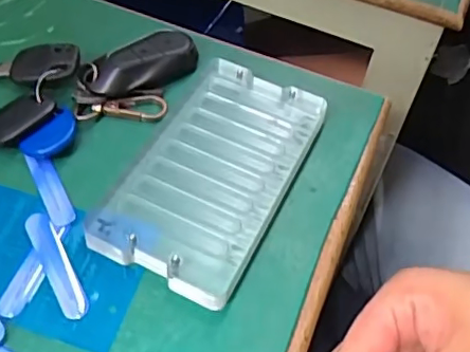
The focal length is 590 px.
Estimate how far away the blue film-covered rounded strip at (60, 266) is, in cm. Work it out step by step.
Edges: (33, 214), (80, 319)
Physical span ≈ 4.7 cm
Span in the image = sqrt((80 - 33)^2 + (319 - 214)^2) = 115 px
Depth = focal length * physical span / span in the image = 590 * 4.7 / 115 = 24.1 cm
